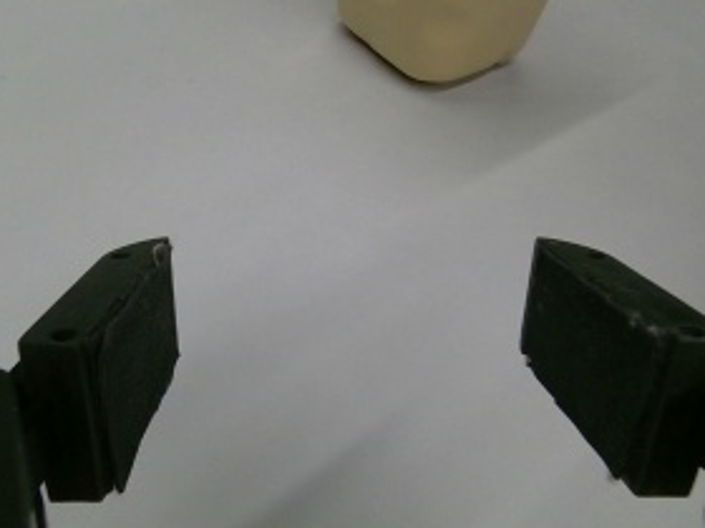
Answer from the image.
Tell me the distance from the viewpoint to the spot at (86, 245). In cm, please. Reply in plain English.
Maybe 18.5 centimeters.
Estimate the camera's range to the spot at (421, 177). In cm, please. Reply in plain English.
Roughly 23.8 centimeters.
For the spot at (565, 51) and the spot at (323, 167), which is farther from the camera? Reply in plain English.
Farther: the spot at (565, 51)
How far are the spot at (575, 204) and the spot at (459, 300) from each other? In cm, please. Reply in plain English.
approx 8.3 centimeters
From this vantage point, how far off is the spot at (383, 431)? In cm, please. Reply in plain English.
16.4 centimeters from the camera.
